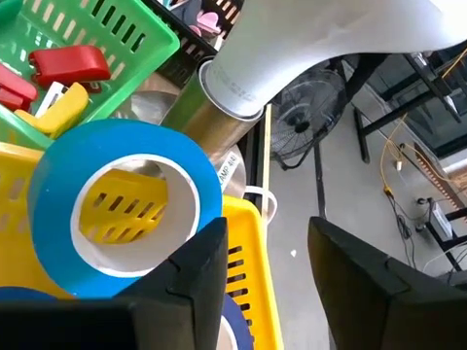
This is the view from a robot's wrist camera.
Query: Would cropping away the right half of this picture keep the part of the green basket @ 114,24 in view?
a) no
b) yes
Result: b
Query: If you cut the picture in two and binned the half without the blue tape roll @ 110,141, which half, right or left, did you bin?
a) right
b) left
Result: a
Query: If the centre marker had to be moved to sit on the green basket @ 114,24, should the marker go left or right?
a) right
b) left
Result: b
